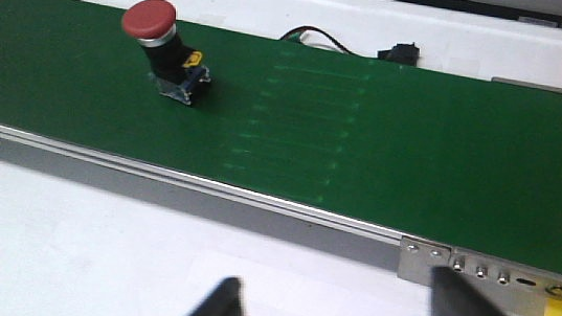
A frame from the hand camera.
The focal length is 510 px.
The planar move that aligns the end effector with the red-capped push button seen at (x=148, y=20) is 5.1 inches left and 1.7 inches up.
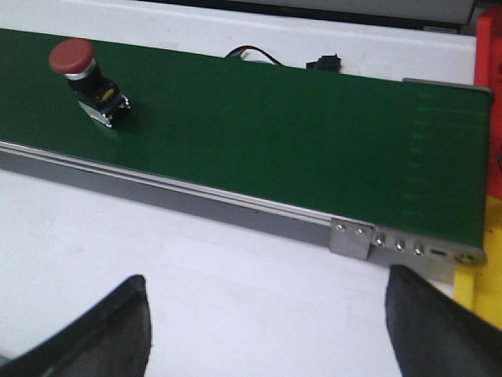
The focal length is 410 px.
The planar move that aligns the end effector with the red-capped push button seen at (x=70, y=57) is 6.5 inches left and 2.1 inches up.
